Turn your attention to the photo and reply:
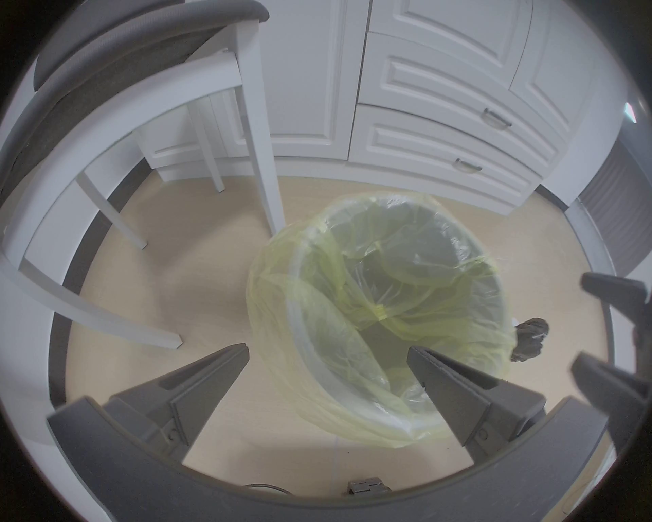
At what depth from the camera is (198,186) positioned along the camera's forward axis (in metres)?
0.555

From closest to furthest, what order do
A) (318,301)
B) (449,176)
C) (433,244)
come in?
(318,301), (433,244), (449,176)

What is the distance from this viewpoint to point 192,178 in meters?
0.579

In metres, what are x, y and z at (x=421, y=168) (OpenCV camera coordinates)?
(0.317, -0.306, 0.493)

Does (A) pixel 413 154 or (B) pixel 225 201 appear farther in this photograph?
(B) pixel 225 201

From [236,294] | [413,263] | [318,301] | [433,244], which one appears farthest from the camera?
[236,294]

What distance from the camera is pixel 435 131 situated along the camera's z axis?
14.80 inches

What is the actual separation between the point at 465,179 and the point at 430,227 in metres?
0.524

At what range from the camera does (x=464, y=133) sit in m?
0.352

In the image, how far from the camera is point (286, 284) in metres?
0.136

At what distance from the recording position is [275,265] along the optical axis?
155 millimetres

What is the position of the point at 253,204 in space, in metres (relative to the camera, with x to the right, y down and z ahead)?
(-0.222, -0.179, 0.509)

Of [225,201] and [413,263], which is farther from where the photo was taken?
[225,201]

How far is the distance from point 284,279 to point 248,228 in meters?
0.382

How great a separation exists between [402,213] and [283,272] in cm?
16.2

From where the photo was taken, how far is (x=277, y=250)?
16.2 centimetres

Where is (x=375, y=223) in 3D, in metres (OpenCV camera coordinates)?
(0.063, -0.048, 0.213)

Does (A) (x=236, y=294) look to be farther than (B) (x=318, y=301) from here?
Yes

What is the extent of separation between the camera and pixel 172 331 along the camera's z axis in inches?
12.23

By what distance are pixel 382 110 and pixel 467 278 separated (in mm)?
450

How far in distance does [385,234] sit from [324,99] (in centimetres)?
40.0

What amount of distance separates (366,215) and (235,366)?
19.0 cm

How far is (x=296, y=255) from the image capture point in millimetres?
147
